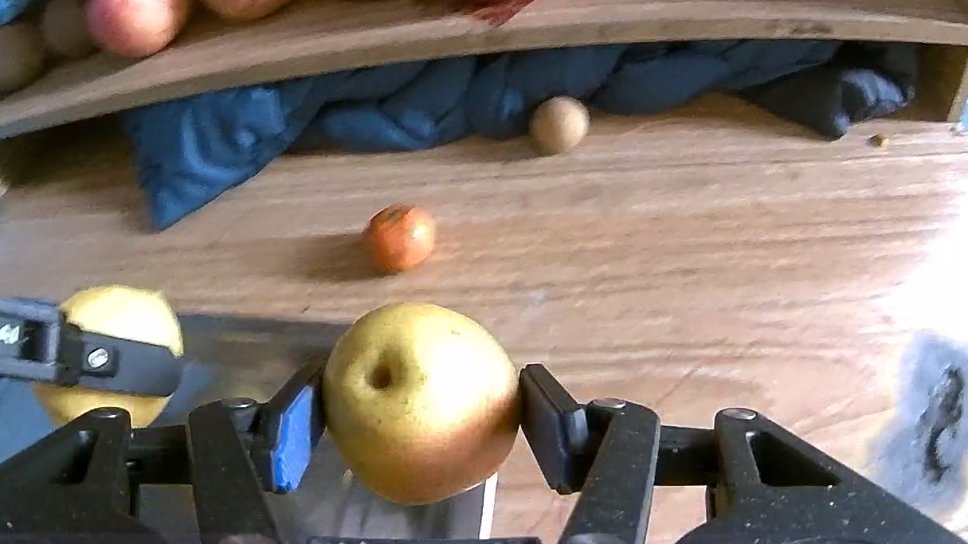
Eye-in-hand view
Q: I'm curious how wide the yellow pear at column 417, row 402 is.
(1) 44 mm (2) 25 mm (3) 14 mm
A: 1
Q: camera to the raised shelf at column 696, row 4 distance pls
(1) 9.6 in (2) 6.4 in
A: 1
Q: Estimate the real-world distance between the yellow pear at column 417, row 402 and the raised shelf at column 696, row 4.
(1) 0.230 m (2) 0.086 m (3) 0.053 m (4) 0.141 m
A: 1
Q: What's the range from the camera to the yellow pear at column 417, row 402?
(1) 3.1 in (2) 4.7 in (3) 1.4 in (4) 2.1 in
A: 2
